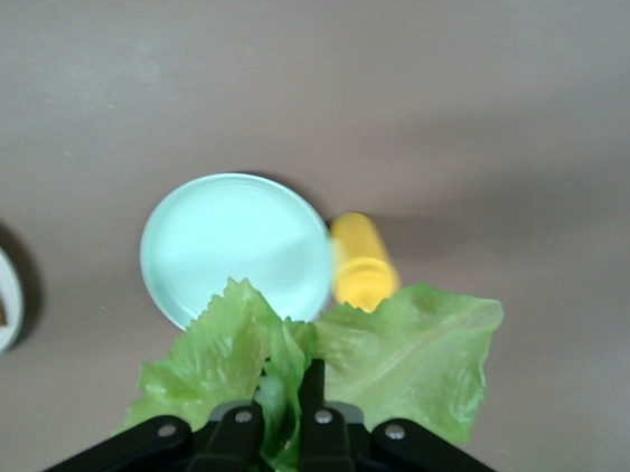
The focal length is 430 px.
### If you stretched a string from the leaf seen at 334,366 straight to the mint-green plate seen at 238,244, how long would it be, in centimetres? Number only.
33.4

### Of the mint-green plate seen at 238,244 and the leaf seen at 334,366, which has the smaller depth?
leaf

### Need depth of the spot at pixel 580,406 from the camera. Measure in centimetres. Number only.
54.5

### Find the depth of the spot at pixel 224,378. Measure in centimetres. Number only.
14.3

